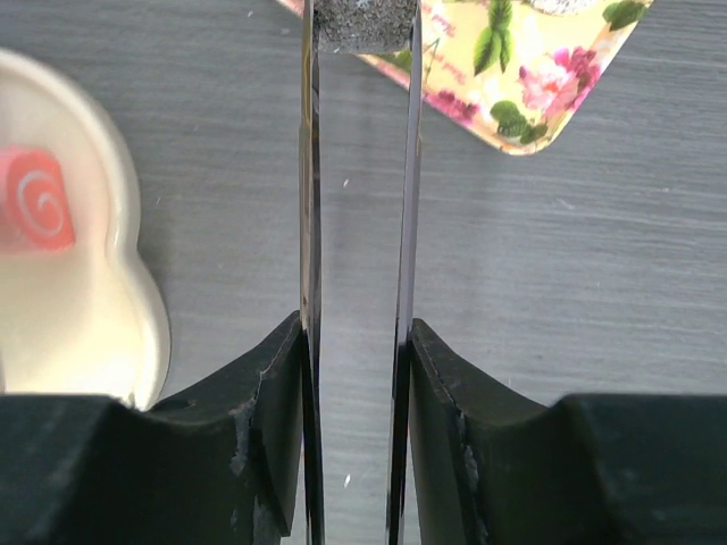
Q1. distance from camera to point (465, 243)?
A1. approximately 10.5 in

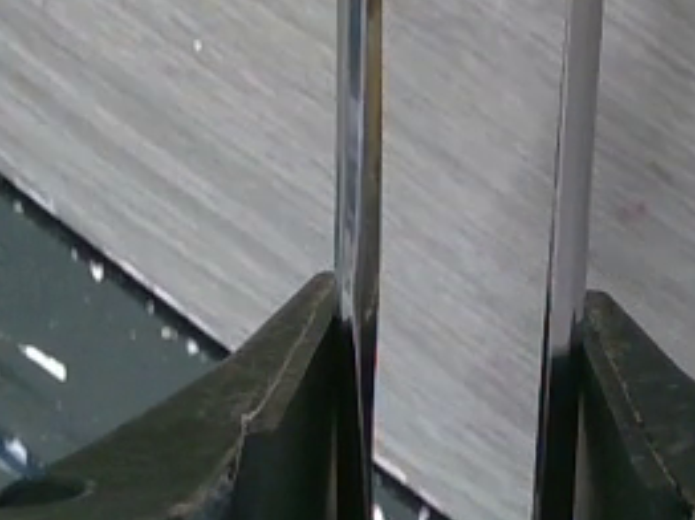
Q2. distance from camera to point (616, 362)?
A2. approximately 4.3 in

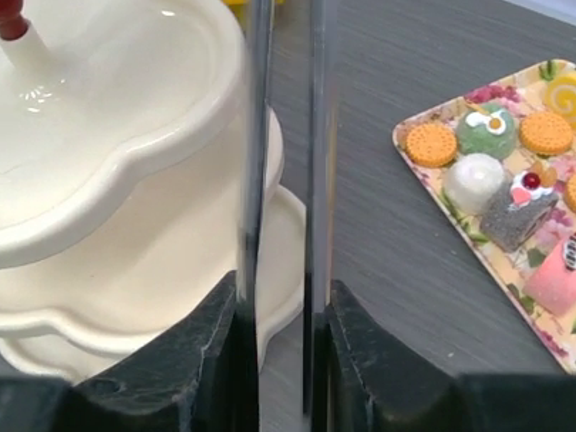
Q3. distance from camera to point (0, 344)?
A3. approximately 17.5 in

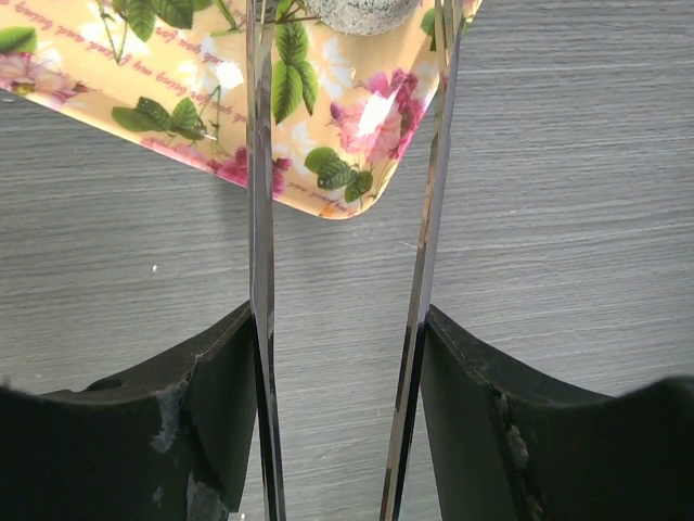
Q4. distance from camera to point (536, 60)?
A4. approximately 7.9 in

